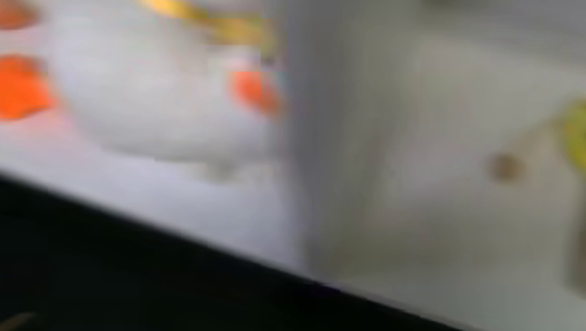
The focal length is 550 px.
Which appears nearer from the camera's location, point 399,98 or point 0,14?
point 399,98

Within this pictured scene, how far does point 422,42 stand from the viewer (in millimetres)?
285

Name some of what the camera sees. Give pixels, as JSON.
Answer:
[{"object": "divider", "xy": [354, 57]}]

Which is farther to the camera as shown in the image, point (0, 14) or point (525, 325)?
point (0, 14)

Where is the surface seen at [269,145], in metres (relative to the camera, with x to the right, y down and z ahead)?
(-0.009, -0.008, 0.221)

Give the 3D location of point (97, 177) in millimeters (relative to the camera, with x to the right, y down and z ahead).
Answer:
(-94, 6, 264)

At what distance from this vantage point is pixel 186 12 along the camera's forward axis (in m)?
0.22

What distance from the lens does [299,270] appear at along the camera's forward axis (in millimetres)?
240

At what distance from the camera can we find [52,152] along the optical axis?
0.27 metres

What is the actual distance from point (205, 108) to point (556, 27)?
0.20 m

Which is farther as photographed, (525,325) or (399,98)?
(399,98)

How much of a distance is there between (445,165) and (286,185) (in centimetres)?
7.6

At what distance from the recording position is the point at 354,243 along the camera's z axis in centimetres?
24.1

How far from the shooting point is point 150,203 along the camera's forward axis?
0.841 ft

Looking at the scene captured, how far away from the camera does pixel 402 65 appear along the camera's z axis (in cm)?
27.7

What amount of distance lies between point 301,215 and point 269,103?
0.05m

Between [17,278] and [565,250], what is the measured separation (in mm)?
255

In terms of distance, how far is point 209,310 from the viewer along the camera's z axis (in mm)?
250
